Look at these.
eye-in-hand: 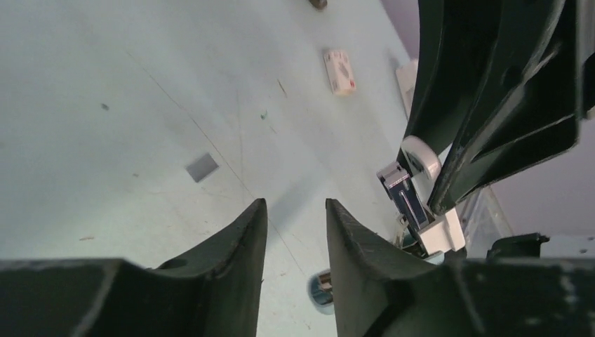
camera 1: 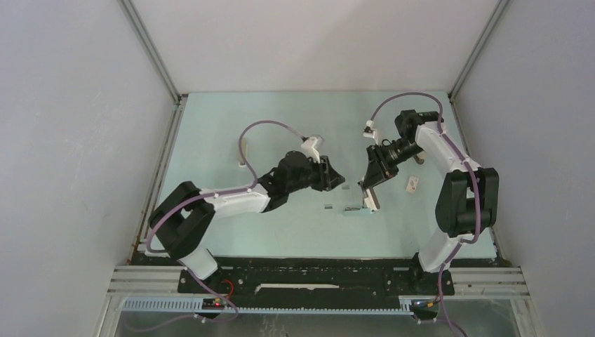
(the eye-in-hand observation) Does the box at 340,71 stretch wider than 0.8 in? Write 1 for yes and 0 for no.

1

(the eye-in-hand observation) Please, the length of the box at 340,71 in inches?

Maybe 2.4 in.

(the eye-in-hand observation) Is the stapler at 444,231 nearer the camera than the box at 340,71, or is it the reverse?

Pretty sure it's the stapler.

